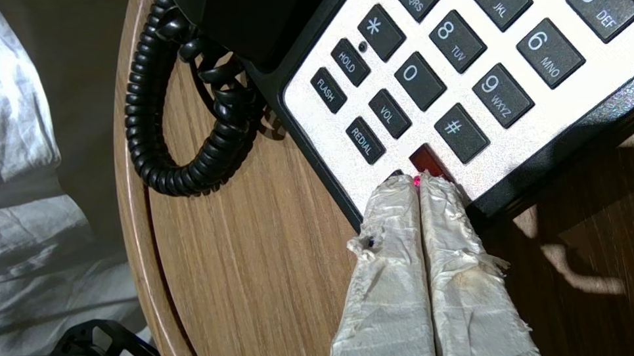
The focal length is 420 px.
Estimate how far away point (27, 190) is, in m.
0.386
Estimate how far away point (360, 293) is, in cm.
8.7
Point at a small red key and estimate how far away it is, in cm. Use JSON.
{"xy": [425, 159], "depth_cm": 12.9}
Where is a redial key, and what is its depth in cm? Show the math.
Location: (364, 141)
Edges: (352, 123), (378, 158)
Apparent size = √((378 − 352)² + (158 − 123)²) = 44 px
True size ≈ 1.5 cm
Depth = focal length × true size ÷ apparent size = 420 × 1.5 ÷ 44 = 14.3 cm
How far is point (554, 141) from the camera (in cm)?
10.9
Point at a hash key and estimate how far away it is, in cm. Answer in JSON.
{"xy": [462, 133], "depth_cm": 12.1}
